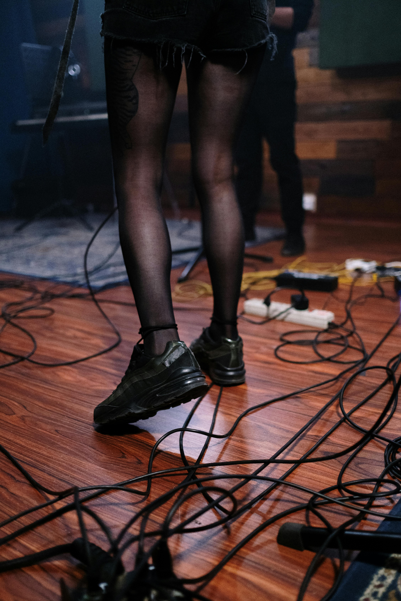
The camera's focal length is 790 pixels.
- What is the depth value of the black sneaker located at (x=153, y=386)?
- ~1.68 metres
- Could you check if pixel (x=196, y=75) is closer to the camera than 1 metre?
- no
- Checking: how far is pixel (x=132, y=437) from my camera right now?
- ~1.74 metres
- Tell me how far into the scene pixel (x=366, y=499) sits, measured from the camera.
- ~1.50 metres
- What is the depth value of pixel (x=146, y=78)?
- ~1.68 metres
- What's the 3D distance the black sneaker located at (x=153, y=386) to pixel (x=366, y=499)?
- ~0.49 metres
